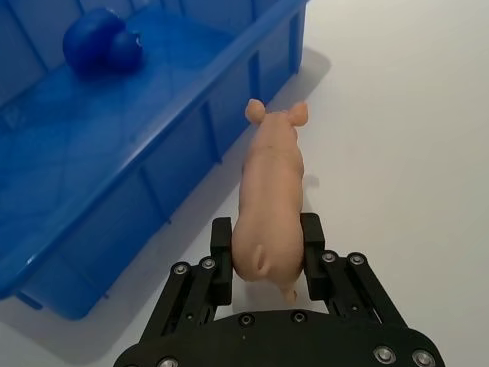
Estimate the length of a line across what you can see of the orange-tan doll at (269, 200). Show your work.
Actual size ≈ 2.7 cm
Edge pixels: (239, 199), (303, 202)
Size in pixels = sqrt((303 - 239)^2 + (202 - 199)^2) = 64 px
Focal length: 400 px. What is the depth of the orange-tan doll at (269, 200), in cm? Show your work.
Distance = focal length * actual size / size in pixels = 400 * 2.7 / 64 = 16.9 cm
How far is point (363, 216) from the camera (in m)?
0.213
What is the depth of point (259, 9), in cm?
28.7
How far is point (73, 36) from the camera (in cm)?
27.7
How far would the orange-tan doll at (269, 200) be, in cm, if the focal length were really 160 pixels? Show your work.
Distance = focal length * actual size / size in pixels = 160 * 2.7 / 64 = 6.8 cm
